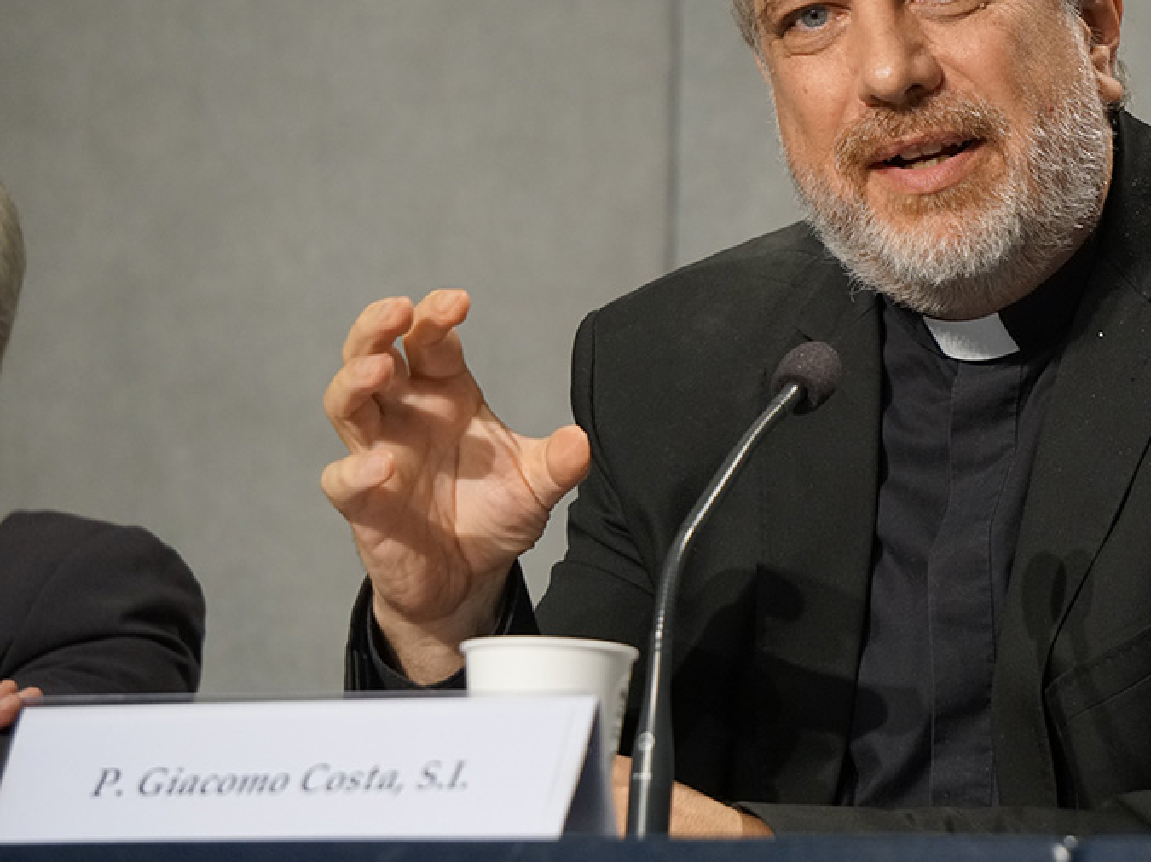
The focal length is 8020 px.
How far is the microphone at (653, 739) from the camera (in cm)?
316.6
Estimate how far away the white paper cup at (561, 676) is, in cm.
311.7
